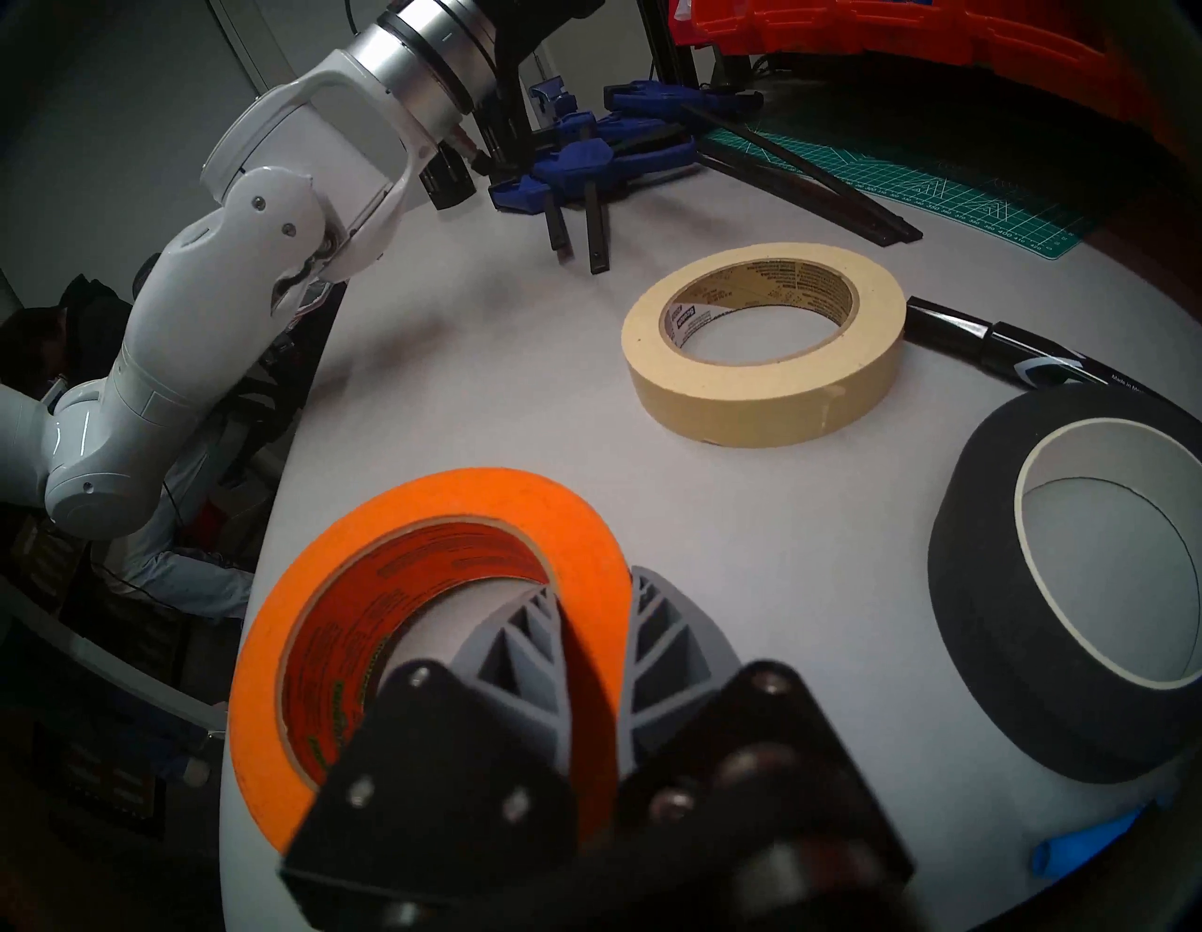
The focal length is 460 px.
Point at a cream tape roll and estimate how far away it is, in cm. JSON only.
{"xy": [768, 404], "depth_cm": 15.2}
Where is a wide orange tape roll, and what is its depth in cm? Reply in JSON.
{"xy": [422, 501], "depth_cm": 14.8}
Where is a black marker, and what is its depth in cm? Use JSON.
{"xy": [1013, 352], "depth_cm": 13.9}
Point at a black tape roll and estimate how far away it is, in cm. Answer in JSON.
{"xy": [1013, 650], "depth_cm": 7.9}
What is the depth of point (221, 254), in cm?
20.1
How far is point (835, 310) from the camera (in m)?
0.193
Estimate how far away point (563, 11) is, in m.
0.208
